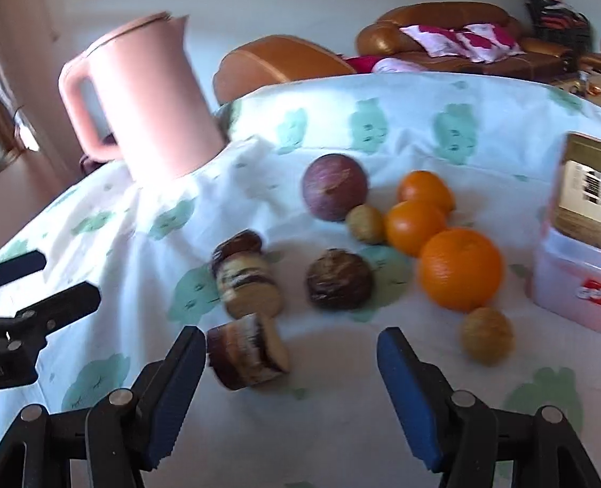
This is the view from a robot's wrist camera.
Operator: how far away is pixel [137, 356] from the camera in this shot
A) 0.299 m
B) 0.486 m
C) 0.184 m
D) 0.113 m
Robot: C) 0.184 m
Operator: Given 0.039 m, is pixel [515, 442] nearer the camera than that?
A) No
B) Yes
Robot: A) No
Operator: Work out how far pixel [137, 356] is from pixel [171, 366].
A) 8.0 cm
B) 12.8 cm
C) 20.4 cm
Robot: B) 12.8 cm
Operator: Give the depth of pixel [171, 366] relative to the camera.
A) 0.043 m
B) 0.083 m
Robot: B) 0.083 m
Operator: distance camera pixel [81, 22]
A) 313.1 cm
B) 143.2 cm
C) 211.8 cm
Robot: B) 143.2 cm
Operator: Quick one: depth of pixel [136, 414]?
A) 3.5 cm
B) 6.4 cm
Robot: B) 6.4 cm
